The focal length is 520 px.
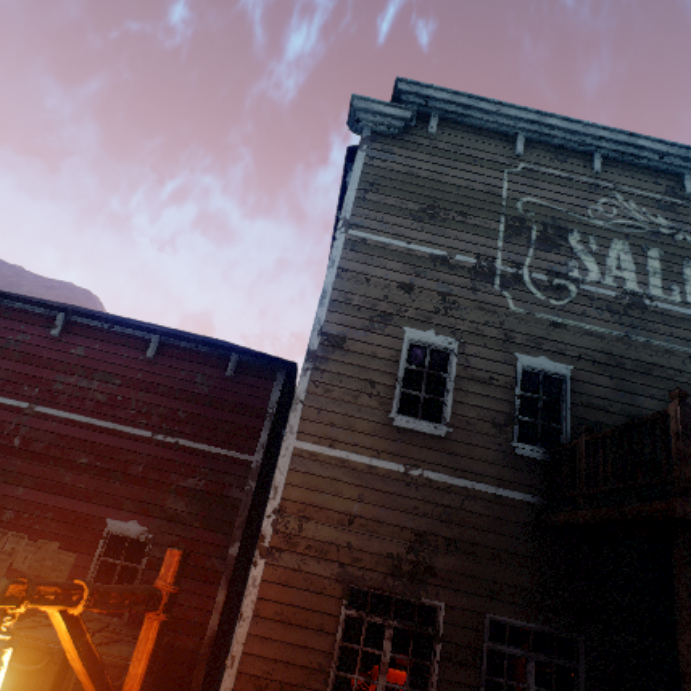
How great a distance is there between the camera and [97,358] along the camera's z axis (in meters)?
11.2

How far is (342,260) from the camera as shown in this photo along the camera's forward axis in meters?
9.34

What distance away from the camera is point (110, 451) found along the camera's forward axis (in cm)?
1057

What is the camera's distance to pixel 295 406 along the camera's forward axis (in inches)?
327

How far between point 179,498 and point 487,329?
675 centimetres

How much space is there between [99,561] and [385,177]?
9.11 metres

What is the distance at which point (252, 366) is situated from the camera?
11.5m

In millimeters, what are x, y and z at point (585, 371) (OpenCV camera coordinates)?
(4184, 415, 9117)

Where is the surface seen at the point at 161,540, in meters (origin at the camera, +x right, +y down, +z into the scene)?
(-3.50, 3.65, 10.15)

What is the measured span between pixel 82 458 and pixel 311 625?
590cm

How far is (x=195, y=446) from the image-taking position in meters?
10.8

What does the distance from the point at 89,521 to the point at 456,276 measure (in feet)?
27.4

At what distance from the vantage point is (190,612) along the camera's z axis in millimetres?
9822

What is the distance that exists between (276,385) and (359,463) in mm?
3780

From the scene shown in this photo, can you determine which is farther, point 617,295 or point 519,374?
point 617,295

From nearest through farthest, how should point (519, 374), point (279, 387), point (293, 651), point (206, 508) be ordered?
point (293, 651) < point (519, 374) < point (206, 508) < point (279, 387)

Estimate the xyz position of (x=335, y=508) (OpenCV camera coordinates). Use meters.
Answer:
(-0.15, 2.37, 7.89)

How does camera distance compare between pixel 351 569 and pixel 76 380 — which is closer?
pixel 351 569

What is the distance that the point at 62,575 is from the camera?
9754mm

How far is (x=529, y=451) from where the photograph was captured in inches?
333

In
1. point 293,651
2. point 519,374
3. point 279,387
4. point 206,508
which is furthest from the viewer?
point 279,387

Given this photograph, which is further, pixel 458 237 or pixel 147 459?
pixel 147 459

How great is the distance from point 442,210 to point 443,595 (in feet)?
21.7
